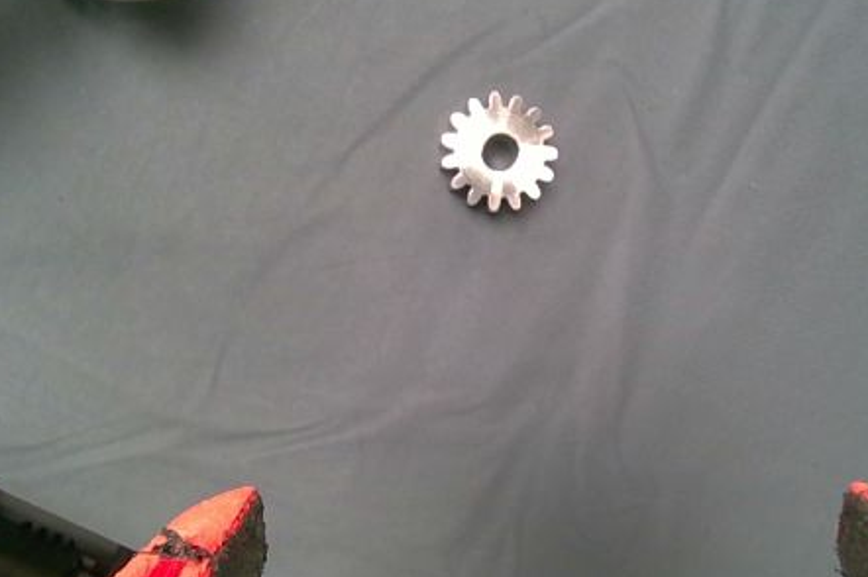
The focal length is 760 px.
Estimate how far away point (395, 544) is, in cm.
36.9
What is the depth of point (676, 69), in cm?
35.5
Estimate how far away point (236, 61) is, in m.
0.333
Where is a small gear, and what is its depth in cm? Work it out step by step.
Location: (491, 126)
Endpoints: (459, 113), (539, 192)
Apparent size = √((539 - 459)² + (192 - 113)²) = 112 px
Real size ≈ 4.8 cm
Depth = focal length · real size / apparent size = 760 · 4.8 / 112 = 32.6 cm
